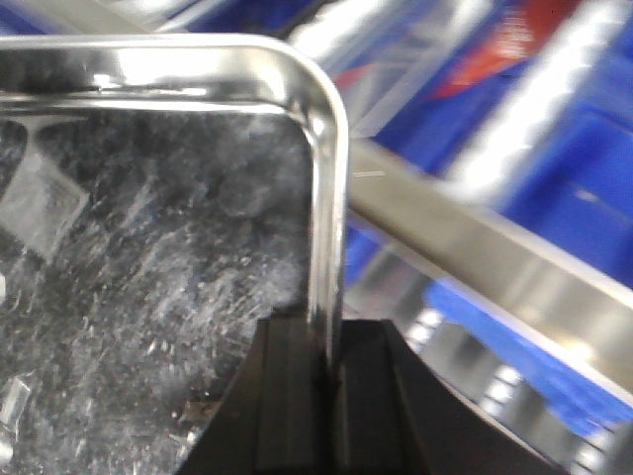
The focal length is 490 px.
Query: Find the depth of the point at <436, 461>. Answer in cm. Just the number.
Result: 6.6
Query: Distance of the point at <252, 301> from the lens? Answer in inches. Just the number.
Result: 5.1
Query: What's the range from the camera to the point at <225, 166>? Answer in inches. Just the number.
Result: 5.2
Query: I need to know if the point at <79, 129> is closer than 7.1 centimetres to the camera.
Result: no
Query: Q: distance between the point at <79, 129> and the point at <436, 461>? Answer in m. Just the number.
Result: 0.119
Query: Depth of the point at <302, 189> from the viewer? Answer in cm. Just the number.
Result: 14.2
